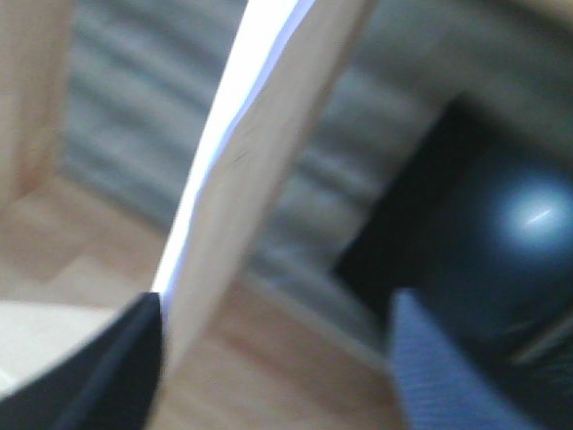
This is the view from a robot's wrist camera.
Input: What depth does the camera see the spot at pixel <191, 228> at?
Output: approx. 8.9 inches
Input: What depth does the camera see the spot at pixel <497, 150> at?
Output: approx. 19.7 inches
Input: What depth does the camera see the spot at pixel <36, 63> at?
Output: approx. 22.6 inches
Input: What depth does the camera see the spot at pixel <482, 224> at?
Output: approx. 21.0 inches
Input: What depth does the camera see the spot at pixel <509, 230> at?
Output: approx. 20.3 inches
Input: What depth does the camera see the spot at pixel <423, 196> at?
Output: approx. 22.8 inches
